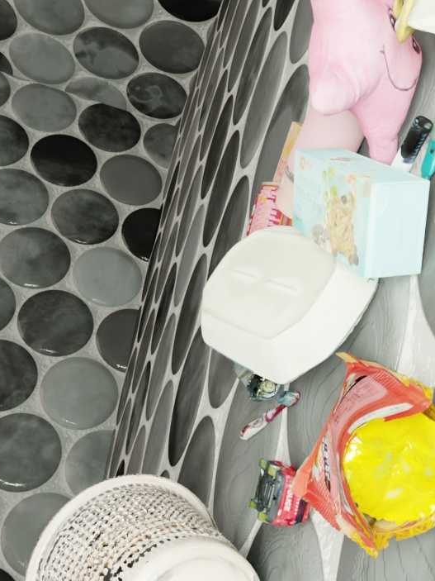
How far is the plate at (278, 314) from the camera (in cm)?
74.9
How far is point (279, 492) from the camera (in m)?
0.68
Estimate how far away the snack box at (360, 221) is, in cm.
63.8
